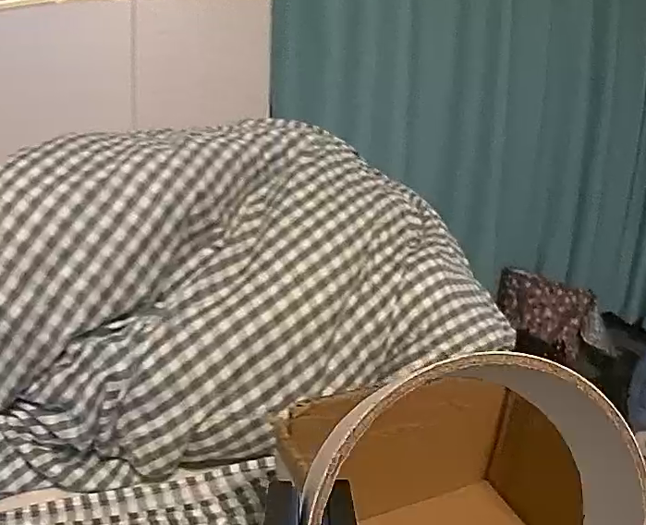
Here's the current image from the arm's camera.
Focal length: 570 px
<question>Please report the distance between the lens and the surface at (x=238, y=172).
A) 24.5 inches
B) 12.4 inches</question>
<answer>A) 24.5 inches</answer>
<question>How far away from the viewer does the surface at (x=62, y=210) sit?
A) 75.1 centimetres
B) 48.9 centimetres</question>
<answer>B) 48.9 centimetres</answer>
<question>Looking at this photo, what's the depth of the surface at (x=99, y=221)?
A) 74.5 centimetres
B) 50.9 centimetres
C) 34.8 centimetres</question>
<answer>B) 50.9 centimetres</answer>
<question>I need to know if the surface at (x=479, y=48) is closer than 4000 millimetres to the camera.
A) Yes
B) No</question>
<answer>A) Yes</answer>
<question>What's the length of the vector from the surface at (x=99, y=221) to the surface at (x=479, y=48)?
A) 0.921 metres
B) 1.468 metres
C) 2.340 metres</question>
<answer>B) 1.468 metres</answer>
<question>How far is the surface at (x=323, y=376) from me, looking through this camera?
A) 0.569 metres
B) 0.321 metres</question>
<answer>A) 0.569 metres</answer>
